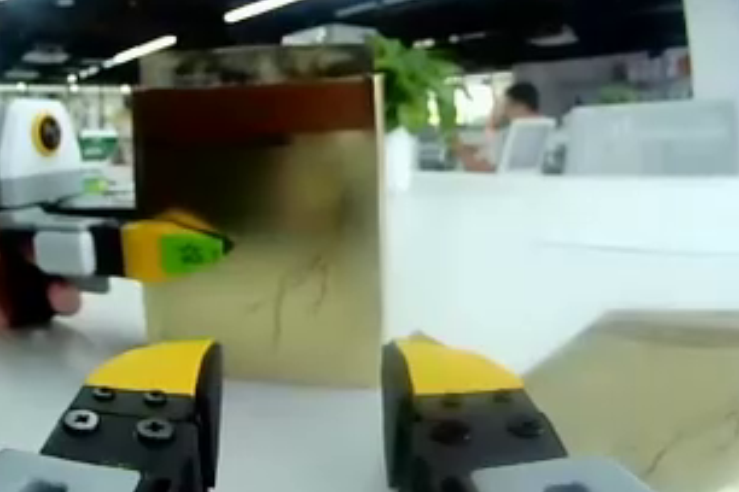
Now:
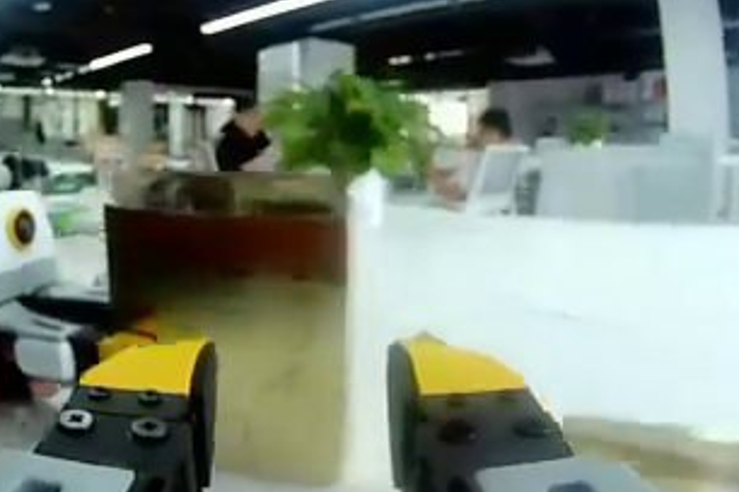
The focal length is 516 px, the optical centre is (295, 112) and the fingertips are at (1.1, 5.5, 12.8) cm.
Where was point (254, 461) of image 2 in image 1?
[283, 369]
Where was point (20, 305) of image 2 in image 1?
[42, 210]
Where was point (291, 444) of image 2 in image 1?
[322, 354]
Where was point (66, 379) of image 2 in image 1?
[86, 276]
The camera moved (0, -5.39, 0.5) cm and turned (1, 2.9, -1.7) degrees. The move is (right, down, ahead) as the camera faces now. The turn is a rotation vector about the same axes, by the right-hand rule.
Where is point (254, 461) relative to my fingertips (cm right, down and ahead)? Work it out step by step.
Match in image 1: (283, 369)
Lens distortion: too large to triangulate
Estimated depth ≈ 22.1 cm
Right of the camera ≈ -2.1 cm
Down from the camera ≈ 18.1 cm
Offset = (right, down, depth) - fingertips = (-2.1, 18.1, 22.1) - (1.1, 5.5, 12.8) = (-3.2, 12.6, 9.3) cm
Would the fingertips close on that exact spot? no
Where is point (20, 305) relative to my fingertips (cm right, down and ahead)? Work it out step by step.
Match in image 1: (42, 210)
Lens distortion: too large to triangulate
Estimated depth ≈ 25.1 cm
Right of the camera ≈ -15.8 cm
Down from the camera ≈ 11.1 cm
Offset = (right, down, depth) - fingertips = (-15.8, 11.1, 25.1) - (1.1, 5.5, 12.8) = (-16.9, 5.6, 12.3) cm
Would the fingertips close on that exact spot? no
